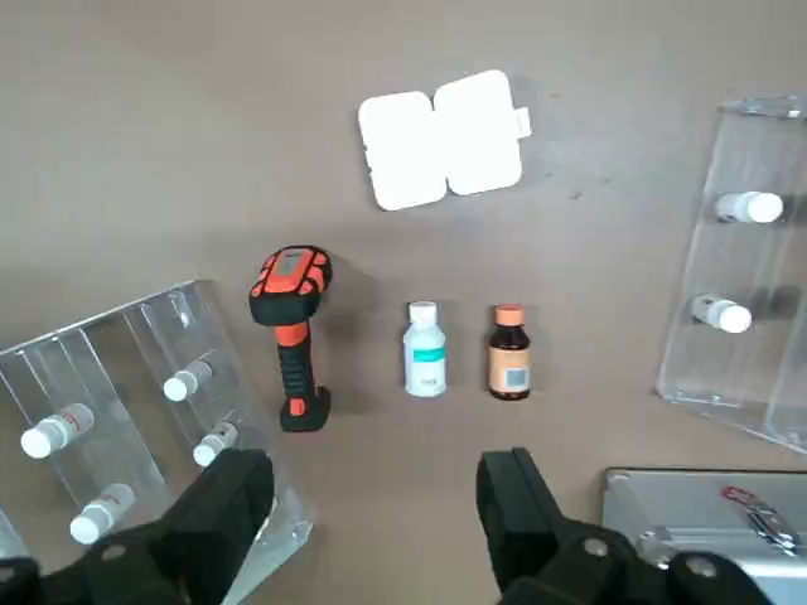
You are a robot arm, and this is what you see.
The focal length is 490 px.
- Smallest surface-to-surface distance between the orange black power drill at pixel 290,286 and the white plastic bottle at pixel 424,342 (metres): 0.082
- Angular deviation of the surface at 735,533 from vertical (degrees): 1
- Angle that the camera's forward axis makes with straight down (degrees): 14
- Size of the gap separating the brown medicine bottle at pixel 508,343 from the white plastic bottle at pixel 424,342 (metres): 0.048
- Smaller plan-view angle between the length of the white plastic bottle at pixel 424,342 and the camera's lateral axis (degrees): 89
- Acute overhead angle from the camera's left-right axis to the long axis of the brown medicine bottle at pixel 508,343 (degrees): 88
